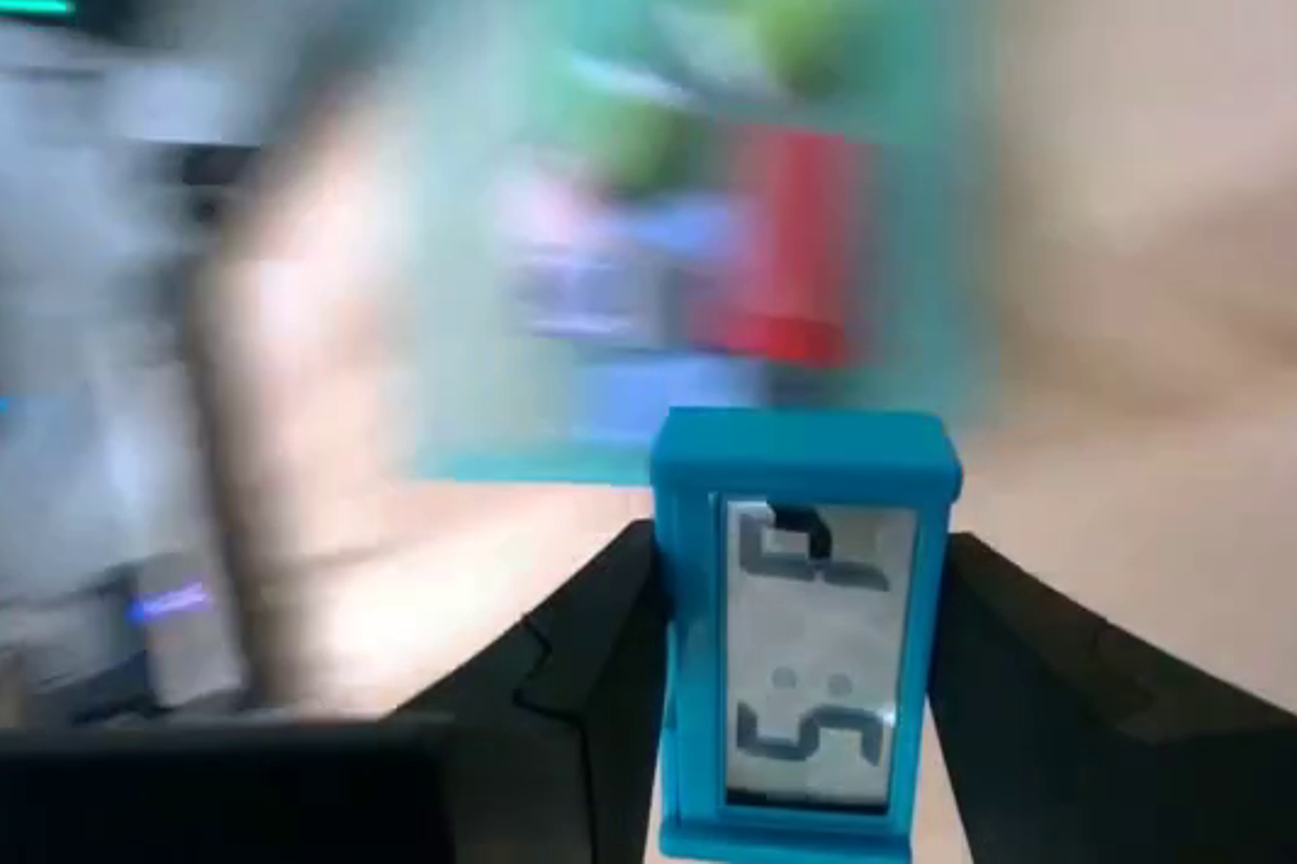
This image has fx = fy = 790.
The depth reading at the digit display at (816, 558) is 9.3 centimetres.
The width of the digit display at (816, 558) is 2.1 centimetres.
